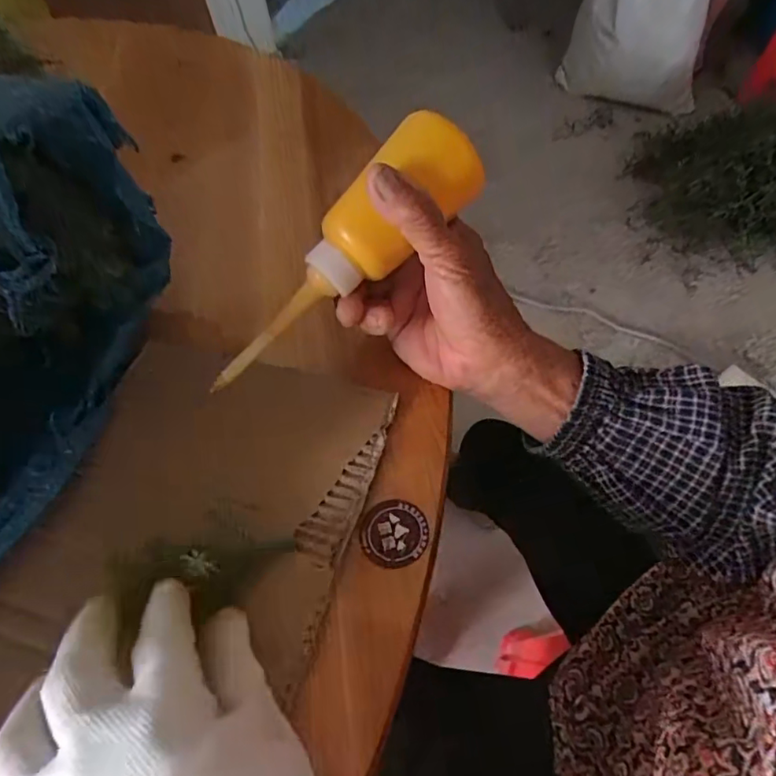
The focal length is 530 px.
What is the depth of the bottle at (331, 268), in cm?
27.7
